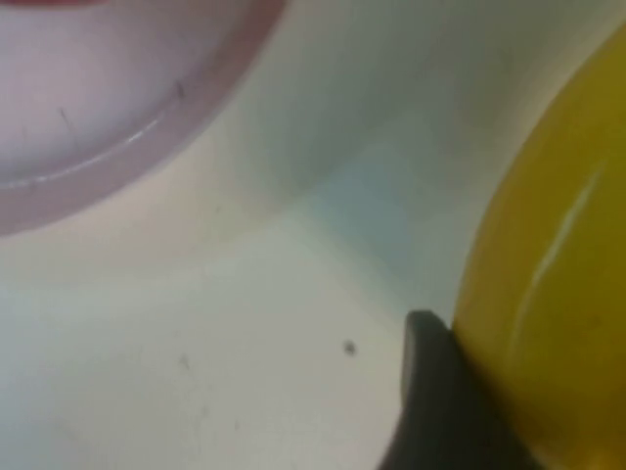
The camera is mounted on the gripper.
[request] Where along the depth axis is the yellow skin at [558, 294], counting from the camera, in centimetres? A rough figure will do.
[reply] It's roughly 9 cm from the lens.
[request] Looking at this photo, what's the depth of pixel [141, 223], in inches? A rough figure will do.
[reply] Looks like 7 in.
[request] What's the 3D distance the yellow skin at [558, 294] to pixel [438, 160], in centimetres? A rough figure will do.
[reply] Best guess: 8 cm.
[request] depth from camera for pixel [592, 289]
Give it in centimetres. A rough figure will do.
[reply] 8 cm from the camera.
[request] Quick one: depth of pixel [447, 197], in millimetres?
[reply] About 162 mm from the camera.
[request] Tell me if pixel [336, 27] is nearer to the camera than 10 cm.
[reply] no
